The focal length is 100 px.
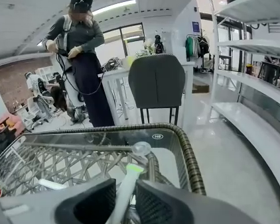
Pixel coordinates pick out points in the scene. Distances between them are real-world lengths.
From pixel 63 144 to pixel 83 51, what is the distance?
2.699ft

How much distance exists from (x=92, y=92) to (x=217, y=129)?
4.956 feet

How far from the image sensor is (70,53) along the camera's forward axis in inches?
25.80

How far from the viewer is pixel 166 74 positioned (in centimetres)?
68.6

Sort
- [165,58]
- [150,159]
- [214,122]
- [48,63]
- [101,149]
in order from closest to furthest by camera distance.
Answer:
[150,159] < [101,149] < [165,58] < [214,122] < [48,63]

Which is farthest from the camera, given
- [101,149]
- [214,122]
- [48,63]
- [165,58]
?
[48,63]

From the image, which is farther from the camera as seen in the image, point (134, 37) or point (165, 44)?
point (134, 37)

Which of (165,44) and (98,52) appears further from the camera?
(98,52)

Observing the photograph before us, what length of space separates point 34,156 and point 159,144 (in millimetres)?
302

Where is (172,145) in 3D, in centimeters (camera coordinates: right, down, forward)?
(5.6, 5.6, 16.3)

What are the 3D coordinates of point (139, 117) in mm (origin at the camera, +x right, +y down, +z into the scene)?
(-4, 82, 1689)

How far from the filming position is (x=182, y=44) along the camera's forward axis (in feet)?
11.367

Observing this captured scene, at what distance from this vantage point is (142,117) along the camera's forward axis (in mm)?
1026

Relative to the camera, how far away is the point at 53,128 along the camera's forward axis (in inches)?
70.02

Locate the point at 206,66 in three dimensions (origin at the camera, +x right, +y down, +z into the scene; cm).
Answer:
(286.2, -201.9, 391.9)

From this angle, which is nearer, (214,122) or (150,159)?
(150,159)

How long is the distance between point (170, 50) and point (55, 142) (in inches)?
171.66

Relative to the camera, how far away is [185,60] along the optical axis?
3656 millimetres

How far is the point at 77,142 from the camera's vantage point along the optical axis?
0.645 ft

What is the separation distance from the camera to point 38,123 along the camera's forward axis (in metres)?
2.136

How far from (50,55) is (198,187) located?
19.197 ft

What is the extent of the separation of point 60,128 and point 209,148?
2.545 m

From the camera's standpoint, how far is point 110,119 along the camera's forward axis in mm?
983
